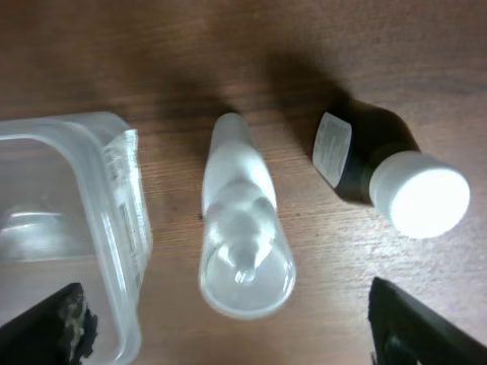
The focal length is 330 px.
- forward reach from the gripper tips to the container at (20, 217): 0.150 m.
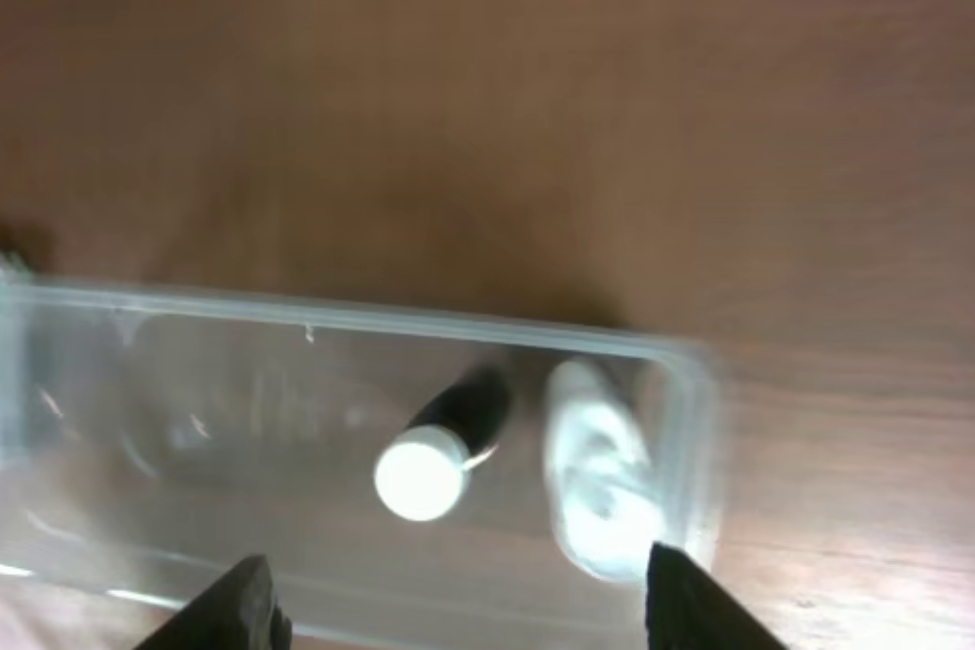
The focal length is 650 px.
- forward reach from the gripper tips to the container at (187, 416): 0.253 m.
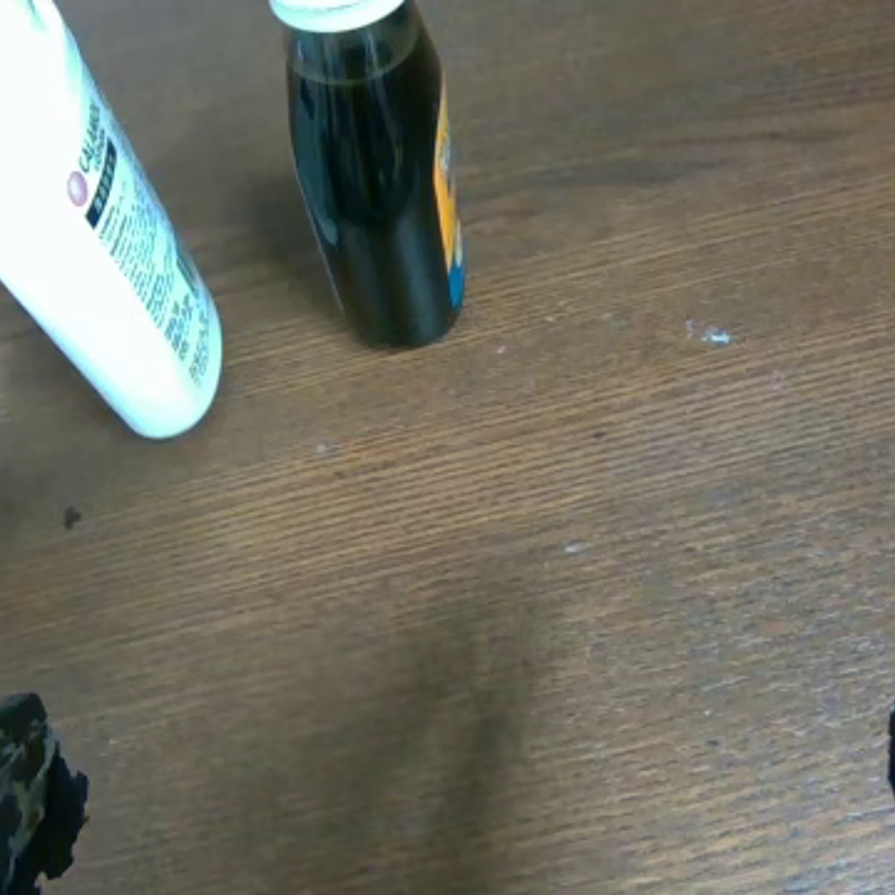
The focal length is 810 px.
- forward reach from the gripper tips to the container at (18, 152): 0.082 m.
